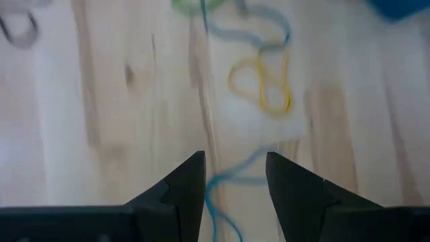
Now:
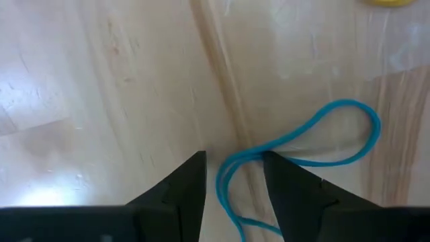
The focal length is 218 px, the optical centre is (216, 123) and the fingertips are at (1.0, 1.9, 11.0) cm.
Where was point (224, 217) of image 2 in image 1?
[205, 212]
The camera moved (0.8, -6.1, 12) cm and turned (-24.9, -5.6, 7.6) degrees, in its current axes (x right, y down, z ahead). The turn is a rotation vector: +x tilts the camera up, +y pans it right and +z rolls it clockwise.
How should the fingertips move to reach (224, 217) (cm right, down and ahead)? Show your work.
Match in image 1: (205, 212)
Lens distortion: small
Without the rotation = (205, 212) rotated by (24.9, 5.6, -7.6) degrees = (232, 112)
Disparity in y = 112 - 217 = -105 px
Pixels from centre = 112 - 123 = -11 px
Depth = (focal length * move down - pixels from centre * move ahead) / disparity = (218 * (-6.1) - (-11) * 12) / (-105) = (-1329.8 - (-132)) / (-105) = -1197.8 / (-105) = 11.4 cm
Right of the camera = (x - centre x) * depth / focal length = (224 - 216) * 11.4 / 218 = 0.4 cm
Down from the camera = (y - centre y) * depth / focal length = (217 - 123) * 11.4 / 218 = 4.9 cm
From the fingertips = (right, down, depth) - fingertips = (0.4, 4.9, 11.4) - (1.0, 1.9, 11.0) = (-0.6, 3.0, 0.4) cm
Between the fingers? no
